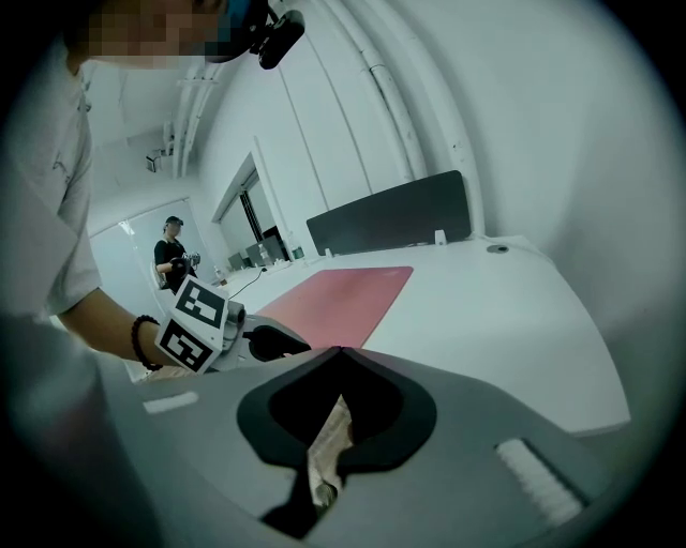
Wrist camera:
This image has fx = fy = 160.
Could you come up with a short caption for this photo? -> Gripper's view of a white workspace
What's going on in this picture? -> A fisheye view from a gripper shows someone leaning over a white table with a device bearing black-and-white square markers at their wrist, while another person in dark clothes stands in the background.
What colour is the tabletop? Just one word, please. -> White
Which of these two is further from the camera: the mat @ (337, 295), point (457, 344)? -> It would be the mat @ (337, 295).
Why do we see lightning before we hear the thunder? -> Light travels much faster through air than sound does, so the flash reaches us first.
